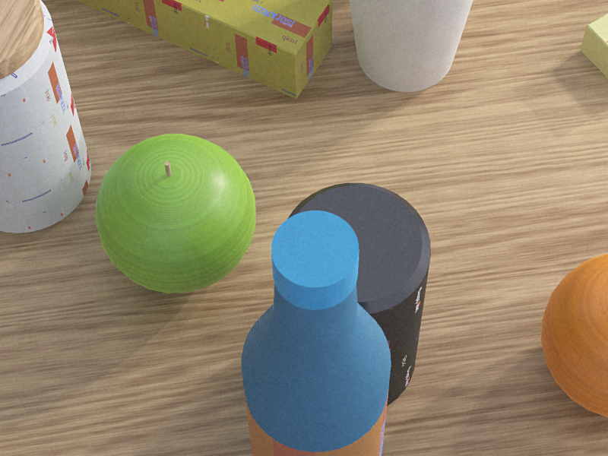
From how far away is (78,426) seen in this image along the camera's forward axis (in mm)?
679

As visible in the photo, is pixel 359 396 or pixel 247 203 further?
pixel 247 203

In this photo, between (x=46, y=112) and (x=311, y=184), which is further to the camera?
(x=311, y=184)

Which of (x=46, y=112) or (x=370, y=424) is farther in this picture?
(x=46, y=112)

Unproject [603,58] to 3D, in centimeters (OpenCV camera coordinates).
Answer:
(17.0, -9.6, 77.3)

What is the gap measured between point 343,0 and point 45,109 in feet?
0.75

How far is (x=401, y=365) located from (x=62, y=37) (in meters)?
0.30

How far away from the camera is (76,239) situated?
0.73m

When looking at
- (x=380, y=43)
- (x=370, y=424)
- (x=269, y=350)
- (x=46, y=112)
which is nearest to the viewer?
(x=269, y=350)

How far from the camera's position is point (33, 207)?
0.71m

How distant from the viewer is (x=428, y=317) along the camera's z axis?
707 mm

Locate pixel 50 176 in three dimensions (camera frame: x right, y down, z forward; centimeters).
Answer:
(-12.9, -2.6, 69.6)

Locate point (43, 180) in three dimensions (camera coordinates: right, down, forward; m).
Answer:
(-0.133, -0.024, 0.694)

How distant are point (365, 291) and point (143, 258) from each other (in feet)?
0.45

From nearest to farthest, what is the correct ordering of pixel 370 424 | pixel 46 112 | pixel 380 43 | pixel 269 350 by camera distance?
1. pixel 269 350
2. pixel 370 424
3. pixel 46 112
4. pixel 380 43

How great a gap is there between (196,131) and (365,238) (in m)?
0.20

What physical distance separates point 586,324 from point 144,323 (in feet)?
0.75

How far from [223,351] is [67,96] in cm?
15.1

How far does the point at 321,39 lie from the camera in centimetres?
77.0

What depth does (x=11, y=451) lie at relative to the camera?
67.3 cm

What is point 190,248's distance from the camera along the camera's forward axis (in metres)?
0.66

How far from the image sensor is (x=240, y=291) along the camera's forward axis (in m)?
0.72

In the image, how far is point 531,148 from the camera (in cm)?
75.8
